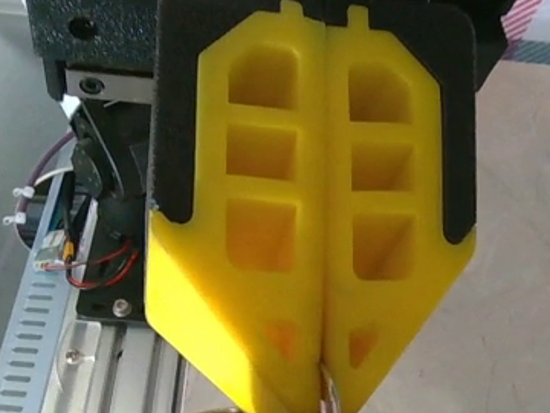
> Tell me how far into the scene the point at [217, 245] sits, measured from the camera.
3.3 inches
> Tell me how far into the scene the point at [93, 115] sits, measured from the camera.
14.6 inches
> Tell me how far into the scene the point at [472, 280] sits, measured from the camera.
19.8 inches
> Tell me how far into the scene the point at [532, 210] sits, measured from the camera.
21.9 inches
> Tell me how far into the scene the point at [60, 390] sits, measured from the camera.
16.2 inches
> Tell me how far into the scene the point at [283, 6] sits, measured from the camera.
3.8 inches
